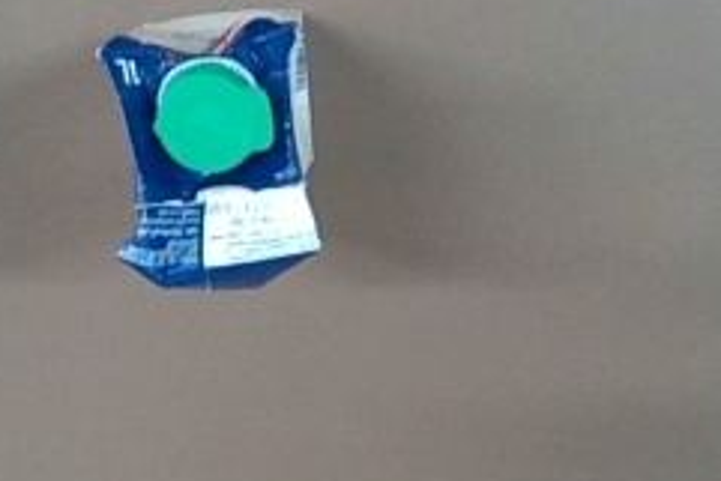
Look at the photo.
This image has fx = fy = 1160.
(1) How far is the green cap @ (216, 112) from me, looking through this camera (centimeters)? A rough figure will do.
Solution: 34 centimeters
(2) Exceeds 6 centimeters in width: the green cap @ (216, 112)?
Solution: No
